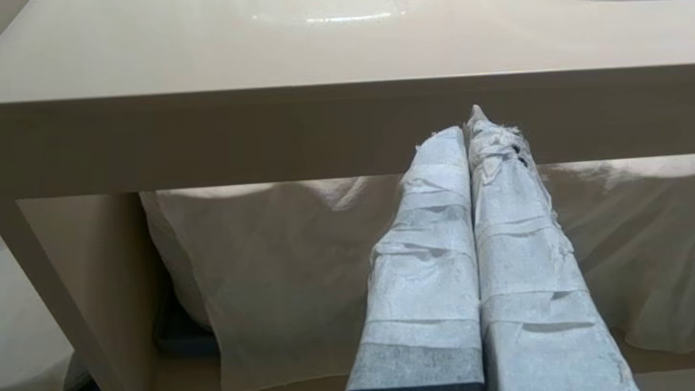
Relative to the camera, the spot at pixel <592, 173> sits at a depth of 67 cm.
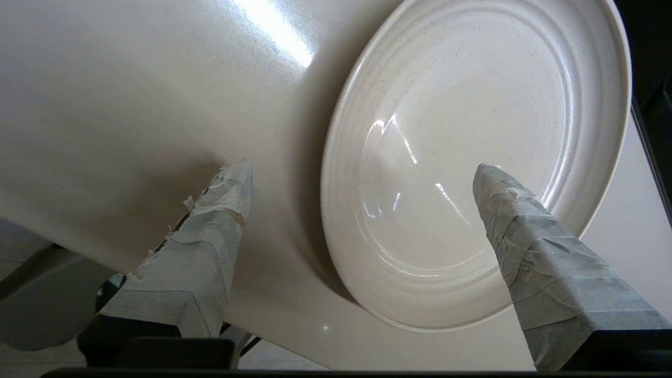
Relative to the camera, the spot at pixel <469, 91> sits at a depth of 17 cm.
